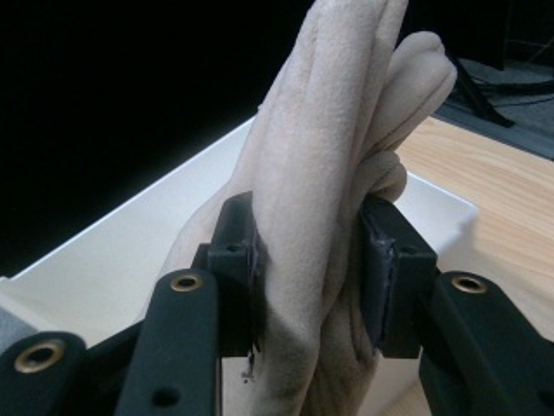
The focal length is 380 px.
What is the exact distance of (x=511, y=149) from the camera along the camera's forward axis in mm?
414

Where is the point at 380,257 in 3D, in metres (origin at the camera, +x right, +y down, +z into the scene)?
(0.021, 0.010, 0.078)

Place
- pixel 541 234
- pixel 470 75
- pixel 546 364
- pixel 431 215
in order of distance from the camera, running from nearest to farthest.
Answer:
1. pixel 546 364
2. pixel 431 215
3. pixel 541 234
4. pixel 470 75

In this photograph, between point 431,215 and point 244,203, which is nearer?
point 244,203

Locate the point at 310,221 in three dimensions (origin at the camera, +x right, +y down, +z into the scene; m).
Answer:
(0.007, 0.003, 0.077)

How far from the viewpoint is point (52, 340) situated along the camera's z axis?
0.195ft

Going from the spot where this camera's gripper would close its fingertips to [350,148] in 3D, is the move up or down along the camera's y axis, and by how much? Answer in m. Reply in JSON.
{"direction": "up", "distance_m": 0.019}

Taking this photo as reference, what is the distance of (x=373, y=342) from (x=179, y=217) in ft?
0.957

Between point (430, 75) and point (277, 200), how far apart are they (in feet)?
0.166

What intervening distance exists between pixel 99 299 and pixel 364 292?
0.320 meters

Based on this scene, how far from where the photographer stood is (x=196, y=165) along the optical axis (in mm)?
337

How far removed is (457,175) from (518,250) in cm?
10.7

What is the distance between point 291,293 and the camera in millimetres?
78

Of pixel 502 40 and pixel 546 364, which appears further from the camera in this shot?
pixel 502 40

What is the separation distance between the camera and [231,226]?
8.5 centimetres

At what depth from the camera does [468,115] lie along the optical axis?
4.413 feet

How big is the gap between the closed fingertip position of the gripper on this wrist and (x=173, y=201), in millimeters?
249

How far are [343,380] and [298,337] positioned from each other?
0.80 inches

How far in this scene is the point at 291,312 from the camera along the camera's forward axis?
78mm

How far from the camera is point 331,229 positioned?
0.079 m

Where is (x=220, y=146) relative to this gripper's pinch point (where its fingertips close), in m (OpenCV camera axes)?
(-0.057, -0.062, 0.229)

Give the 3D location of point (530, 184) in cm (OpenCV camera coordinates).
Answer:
(25.0, -2.3, 37.5)

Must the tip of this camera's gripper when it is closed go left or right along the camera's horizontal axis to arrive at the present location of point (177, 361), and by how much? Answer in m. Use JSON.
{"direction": "left", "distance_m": 0.020}

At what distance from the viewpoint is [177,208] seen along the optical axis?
34.6 cm

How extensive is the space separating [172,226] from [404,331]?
0.302 m

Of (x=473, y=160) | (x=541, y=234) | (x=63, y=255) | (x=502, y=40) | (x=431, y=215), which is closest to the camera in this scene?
(x=431, y=215)

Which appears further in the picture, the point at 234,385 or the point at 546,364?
the point at 234,385
